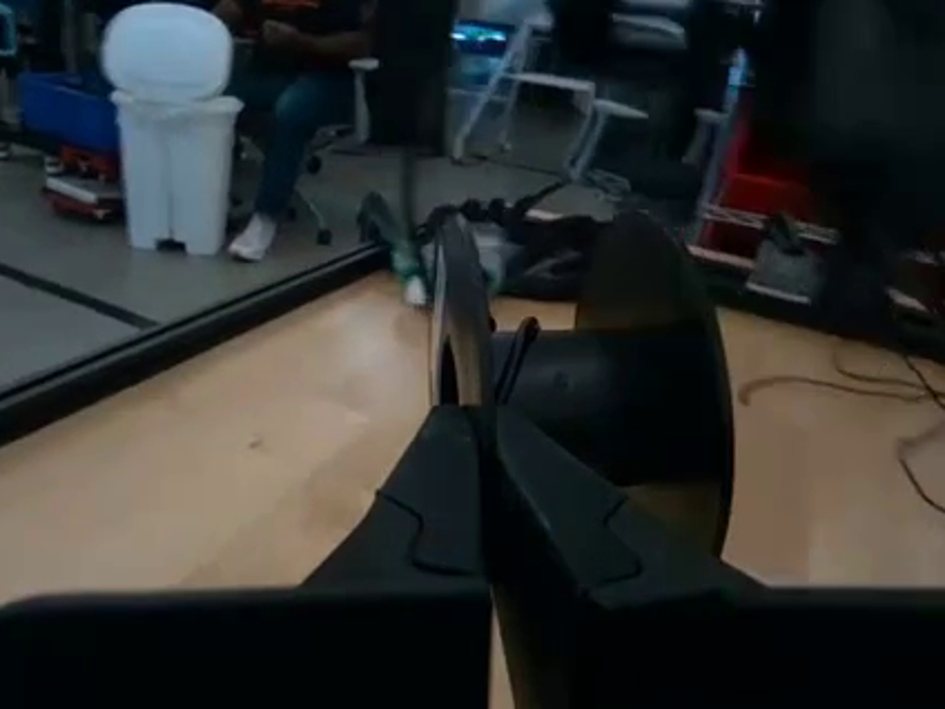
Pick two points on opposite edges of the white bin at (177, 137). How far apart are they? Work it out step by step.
Actual size ≈ 53.6 cm
Edge pixels: (171, 240), (177, 104)
Size in pixels = √((177 − 171)² + (240 − 104)²) = 136 px
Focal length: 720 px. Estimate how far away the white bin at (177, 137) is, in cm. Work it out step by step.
Distance = focal length × actual size ÷ size in pixels = 720 × 53.6 ÷ 136 = 283.8 cm
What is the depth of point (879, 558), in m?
0.327
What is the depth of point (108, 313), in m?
2.272
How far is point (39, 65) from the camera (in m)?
3.517
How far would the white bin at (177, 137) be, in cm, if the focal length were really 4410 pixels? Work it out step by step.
Distance = focal length × actual size ÷ size in pixels = 4410 × 53.6 ÷ 136 = 1738.1 cm
